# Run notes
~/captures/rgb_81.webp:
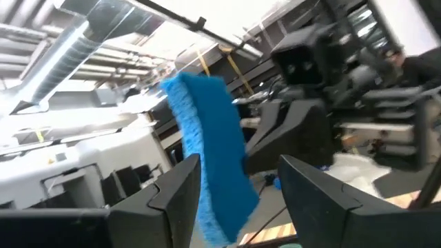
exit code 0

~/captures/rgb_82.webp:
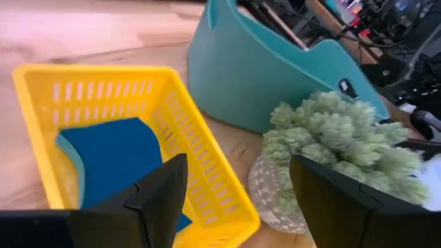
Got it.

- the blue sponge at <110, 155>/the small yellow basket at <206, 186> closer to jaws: The small yellow basket.
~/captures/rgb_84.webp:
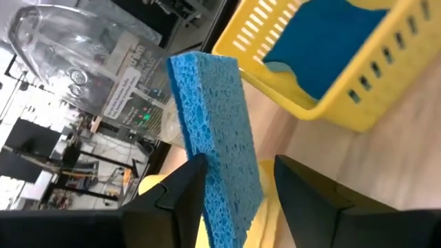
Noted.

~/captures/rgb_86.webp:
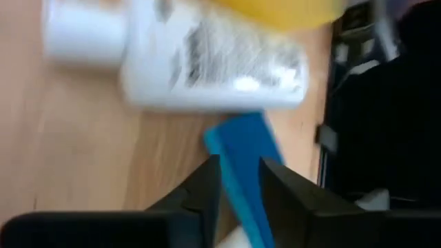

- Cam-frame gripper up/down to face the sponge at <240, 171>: Down.
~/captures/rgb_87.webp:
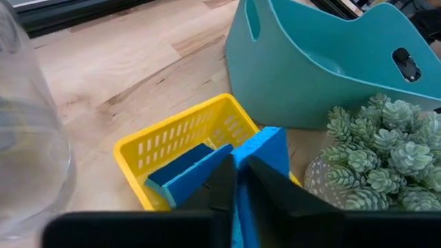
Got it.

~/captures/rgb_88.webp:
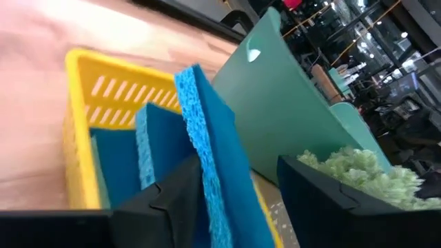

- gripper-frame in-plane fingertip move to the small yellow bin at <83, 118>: Left: 72 millimetres, up: 25 millimetres.
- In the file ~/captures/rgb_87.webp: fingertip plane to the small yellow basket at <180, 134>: 82 millimetres.
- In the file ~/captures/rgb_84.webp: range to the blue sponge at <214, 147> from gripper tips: 16 millimetres.
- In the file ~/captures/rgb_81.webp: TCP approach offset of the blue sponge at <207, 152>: 25 millimetres.
